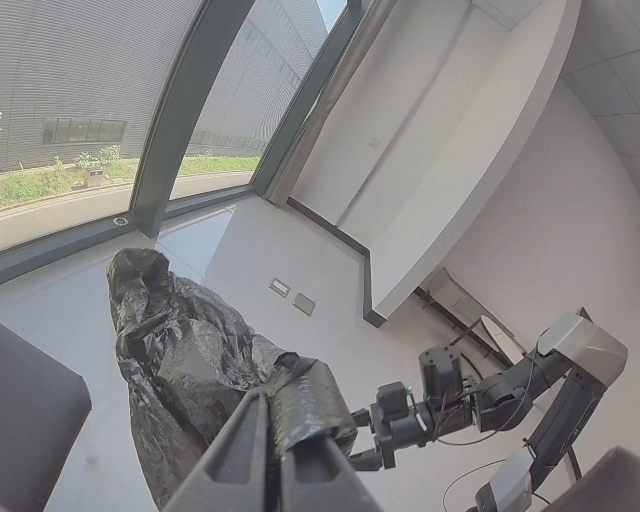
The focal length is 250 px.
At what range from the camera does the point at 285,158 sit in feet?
7.615

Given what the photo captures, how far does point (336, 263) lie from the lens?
2.183 m

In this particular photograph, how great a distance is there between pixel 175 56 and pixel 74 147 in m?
0.536

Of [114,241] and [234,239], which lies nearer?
[114,241]

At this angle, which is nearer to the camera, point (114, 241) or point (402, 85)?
point (114, 241)

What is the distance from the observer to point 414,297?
2674 millimetres

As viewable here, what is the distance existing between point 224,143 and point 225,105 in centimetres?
30.0

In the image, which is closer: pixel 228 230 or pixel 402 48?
pixel 228 230

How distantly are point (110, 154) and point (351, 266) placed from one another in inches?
79.51

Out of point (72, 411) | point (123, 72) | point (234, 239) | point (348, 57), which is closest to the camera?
point (72, 411)

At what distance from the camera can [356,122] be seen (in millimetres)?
2346

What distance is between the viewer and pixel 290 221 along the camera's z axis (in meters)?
2.363

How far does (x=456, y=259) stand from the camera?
2.487 metres

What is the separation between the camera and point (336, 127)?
238.5 centimetres

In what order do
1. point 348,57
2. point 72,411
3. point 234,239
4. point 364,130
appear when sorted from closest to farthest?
point 72,411
point 234,239
point 348,57
point 364,130

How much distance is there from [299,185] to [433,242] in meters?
1.658

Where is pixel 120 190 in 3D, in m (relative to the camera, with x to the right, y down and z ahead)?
(-0.889, -0.309, 0.882)

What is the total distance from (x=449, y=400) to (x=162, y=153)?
119.8 cm

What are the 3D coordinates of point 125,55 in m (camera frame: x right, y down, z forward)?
(-0.603, -0.685, 0.520)

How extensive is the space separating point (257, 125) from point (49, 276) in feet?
5.598

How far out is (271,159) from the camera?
2311mm

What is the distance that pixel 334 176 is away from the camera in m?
2.572

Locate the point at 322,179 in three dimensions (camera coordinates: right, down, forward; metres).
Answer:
(0.041, -0.810, 2.605)
